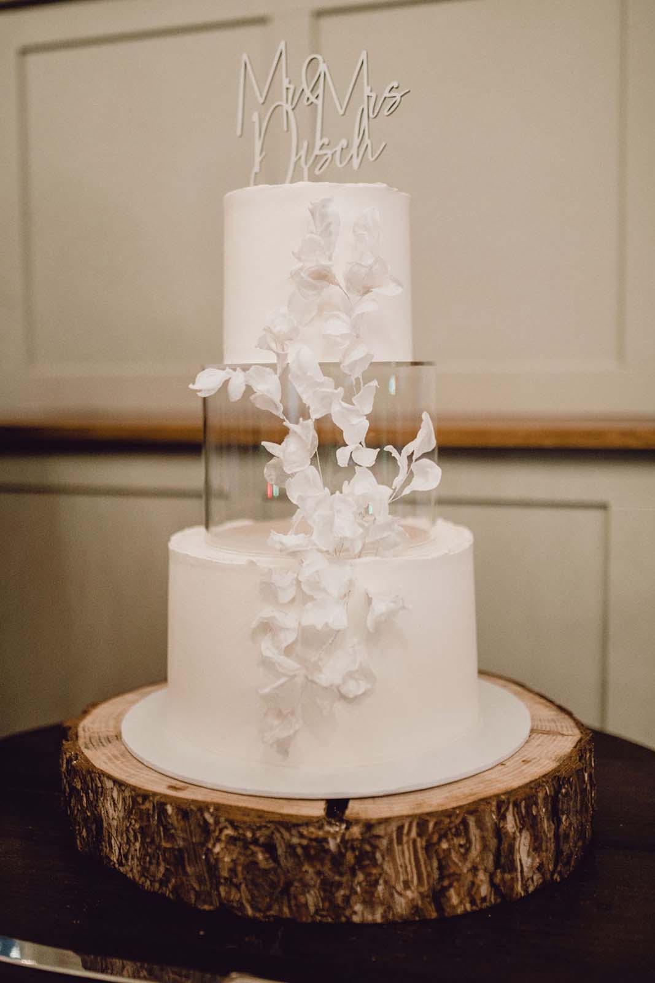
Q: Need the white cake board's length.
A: Around 0.312 m
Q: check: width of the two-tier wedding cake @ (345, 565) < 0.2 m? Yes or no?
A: No
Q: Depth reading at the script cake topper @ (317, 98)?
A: Around 1.229 m
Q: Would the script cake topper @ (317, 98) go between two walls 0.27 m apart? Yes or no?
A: Yes
